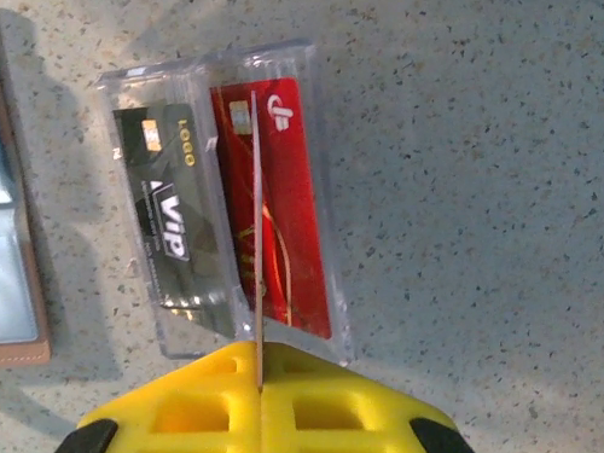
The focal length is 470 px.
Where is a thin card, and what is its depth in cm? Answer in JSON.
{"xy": [162, 152], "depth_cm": 16.6}
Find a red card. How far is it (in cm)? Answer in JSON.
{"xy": [289, 158], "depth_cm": 13.3}
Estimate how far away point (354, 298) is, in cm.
21.5
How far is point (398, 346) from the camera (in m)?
0.222
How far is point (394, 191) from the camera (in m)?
0.202
